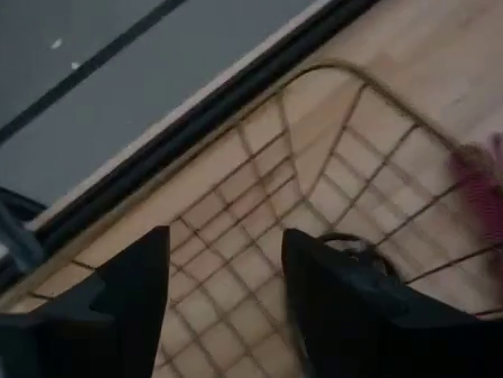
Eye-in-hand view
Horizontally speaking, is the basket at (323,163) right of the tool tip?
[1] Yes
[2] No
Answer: 1
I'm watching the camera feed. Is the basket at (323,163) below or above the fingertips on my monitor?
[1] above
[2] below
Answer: 1
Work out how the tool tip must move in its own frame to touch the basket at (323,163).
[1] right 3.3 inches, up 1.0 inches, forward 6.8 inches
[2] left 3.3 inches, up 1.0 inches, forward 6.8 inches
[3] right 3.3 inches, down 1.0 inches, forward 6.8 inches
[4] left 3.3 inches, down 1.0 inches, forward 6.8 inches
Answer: 3
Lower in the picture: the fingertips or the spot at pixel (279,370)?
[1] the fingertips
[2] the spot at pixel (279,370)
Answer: 2
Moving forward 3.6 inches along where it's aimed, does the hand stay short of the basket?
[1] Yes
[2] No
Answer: 1
